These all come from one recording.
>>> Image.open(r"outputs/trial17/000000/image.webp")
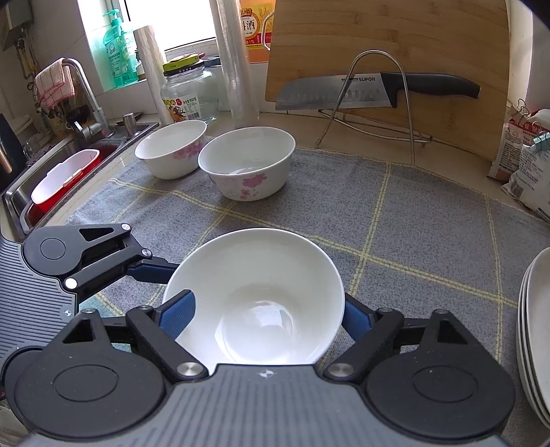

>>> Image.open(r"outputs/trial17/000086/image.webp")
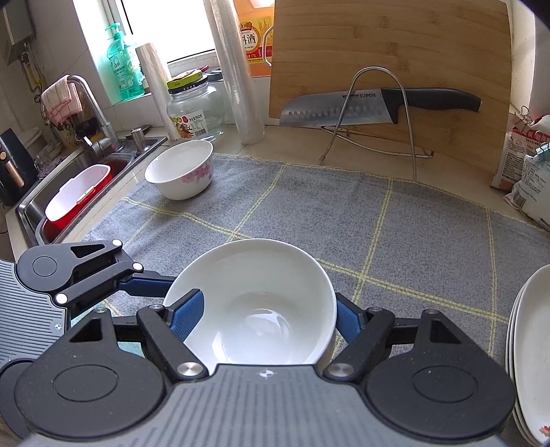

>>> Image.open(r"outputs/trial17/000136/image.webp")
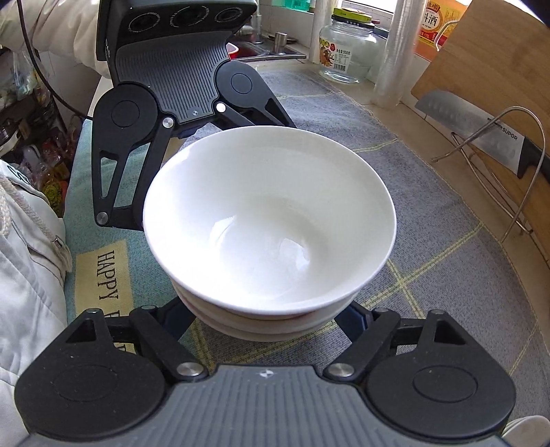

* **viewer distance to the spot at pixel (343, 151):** 5 inches
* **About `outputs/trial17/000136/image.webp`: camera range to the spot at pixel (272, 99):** 7 inches
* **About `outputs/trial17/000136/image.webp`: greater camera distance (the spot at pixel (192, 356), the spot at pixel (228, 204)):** The spot at pixel (228, 204)
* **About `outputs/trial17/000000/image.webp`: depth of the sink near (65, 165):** 20 inches
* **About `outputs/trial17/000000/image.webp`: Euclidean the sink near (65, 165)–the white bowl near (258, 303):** 27 inches
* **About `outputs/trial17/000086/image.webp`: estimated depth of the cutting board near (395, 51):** 9 inches
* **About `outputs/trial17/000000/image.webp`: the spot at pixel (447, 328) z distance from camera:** 3 inches
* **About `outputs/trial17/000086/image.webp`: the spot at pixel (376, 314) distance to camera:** 3 inches
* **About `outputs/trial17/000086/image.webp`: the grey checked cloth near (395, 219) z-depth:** 10 inches
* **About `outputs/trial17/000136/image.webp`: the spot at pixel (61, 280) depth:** 6 inches
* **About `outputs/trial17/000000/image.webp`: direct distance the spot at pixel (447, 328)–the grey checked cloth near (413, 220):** 8 inches
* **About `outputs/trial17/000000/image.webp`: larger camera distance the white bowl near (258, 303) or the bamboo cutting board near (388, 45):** The bamboo cutting board
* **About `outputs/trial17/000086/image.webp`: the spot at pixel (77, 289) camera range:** 5 inches
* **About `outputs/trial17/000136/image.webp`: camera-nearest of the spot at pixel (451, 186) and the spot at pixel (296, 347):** The spot at pixel (296, 347)
